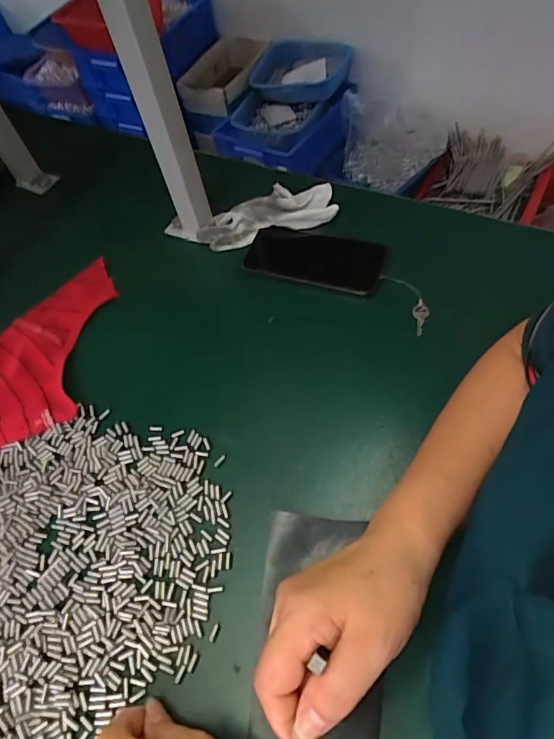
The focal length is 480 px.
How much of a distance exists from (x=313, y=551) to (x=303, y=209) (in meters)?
0.402

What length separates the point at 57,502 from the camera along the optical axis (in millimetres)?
454

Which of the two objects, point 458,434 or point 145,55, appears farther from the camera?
point 145,55

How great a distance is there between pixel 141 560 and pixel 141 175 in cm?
77.1

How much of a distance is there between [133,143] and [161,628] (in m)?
0.804

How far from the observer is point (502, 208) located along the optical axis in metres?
1.382

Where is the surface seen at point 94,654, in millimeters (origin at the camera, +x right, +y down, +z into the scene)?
(-146, 228, 384)

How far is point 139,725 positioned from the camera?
1.121 feet

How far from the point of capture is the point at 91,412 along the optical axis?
0.498 meters

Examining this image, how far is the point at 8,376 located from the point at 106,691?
0.320 m

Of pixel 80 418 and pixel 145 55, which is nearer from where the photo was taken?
pixel 145 55

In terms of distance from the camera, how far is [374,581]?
0.265 metres

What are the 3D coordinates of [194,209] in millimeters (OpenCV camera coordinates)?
(-98, -191, 574)

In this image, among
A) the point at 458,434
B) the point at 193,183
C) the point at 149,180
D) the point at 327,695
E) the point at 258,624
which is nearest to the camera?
the point at 327,695

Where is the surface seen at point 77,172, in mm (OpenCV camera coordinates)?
(-409, -404, 987)

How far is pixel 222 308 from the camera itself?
60.1cm

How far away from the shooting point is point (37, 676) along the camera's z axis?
37.8cm

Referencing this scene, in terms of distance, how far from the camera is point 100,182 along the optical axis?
98.9 cm

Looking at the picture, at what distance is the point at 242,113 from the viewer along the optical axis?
58.23 inches

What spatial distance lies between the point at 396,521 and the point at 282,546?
141mm

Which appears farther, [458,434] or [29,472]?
[29,472]

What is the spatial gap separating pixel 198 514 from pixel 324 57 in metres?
1.559

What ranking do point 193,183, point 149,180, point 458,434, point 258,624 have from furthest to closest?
point 149,180
point 193,183
point 258,624
point 458,434
